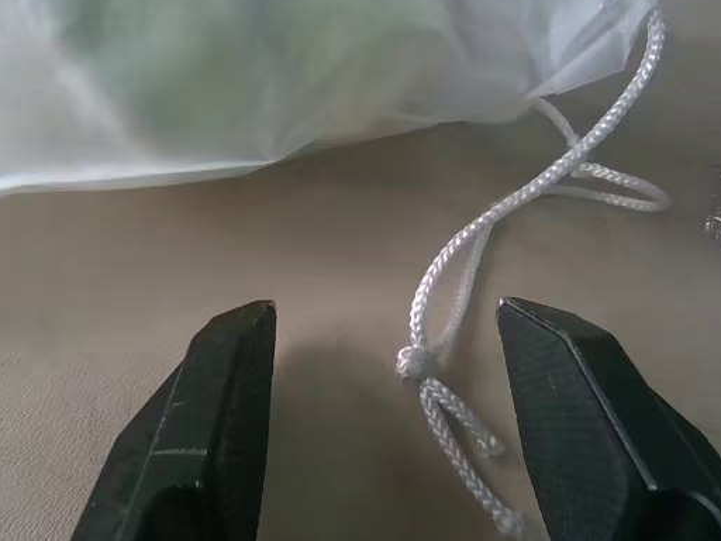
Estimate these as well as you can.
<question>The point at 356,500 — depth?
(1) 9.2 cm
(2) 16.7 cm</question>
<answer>1</answer>
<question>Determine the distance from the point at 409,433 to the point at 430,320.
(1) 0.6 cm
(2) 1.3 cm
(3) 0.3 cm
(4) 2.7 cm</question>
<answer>4</answer>
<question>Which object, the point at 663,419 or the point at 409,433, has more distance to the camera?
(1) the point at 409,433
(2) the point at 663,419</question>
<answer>1</answer>
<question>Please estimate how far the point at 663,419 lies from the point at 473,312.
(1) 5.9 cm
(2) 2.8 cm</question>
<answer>1</answer>
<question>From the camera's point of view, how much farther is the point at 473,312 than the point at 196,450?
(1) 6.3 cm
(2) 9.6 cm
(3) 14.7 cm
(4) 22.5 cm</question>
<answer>1</answer>
